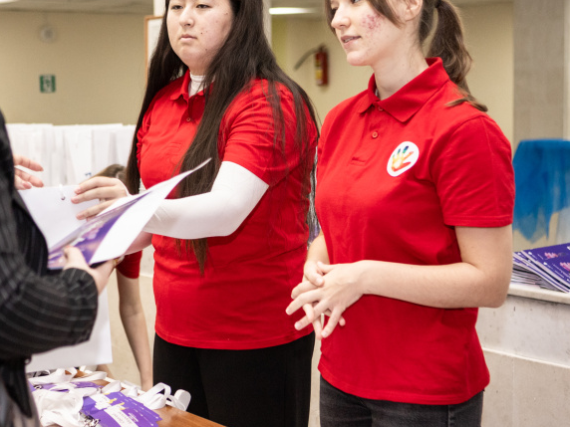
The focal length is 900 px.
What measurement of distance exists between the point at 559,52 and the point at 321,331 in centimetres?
855

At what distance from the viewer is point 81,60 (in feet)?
46.2

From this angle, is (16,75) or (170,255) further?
(16,75)

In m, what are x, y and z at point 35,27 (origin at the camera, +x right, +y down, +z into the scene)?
(-3.84, -2.87, 13.55)

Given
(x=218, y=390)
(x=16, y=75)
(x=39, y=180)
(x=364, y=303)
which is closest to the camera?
(x=39, y=180)

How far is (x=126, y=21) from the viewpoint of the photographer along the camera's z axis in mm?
14334

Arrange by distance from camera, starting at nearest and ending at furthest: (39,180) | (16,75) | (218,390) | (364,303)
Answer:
(39,180) → (364,303) → (218,390) → (16,75)

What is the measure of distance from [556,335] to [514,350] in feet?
0.62

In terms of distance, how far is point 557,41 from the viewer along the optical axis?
956 centimetres

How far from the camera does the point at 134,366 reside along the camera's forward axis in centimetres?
456

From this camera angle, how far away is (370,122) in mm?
1812

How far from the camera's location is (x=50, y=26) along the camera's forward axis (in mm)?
13642

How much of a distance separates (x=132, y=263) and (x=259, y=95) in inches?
20.6

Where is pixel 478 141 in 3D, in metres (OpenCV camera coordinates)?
(0.34, -0.13, 1.61)

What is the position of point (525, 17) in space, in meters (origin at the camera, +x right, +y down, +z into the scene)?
(2.57, -2.11, 9.87)

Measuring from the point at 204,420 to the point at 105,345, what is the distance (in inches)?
18.5

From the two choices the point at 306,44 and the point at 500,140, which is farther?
the point at 306,44

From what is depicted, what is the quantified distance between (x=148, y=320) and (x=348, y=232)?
286cm

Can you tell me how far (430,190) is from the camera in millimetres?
1650

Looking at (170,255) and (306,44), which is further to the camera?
(306,44)

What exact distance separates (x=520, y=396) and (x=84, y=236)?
7.60 ft

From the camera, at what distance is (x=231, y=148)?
1.90 metres

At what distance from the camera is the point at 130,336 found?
219 centimetres
